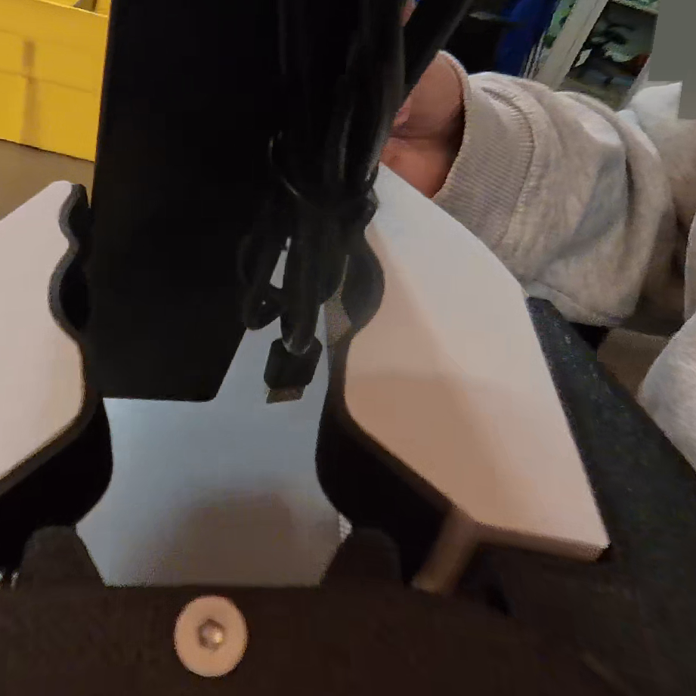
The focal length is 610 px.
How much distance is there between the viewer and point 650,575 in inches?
2.78

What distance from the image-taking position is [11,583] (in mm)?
69

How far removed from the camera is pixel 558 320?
9.6cm

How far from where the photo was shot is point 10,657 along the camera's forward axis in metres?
0.050

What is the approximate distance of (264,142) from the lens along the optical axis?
10.9cm

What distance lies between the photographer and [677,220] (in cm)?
33.6

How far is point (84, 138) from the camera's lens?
359mm

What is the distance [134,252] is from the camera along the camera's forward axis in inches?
4.77

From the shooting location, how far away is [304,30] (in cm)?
8.5
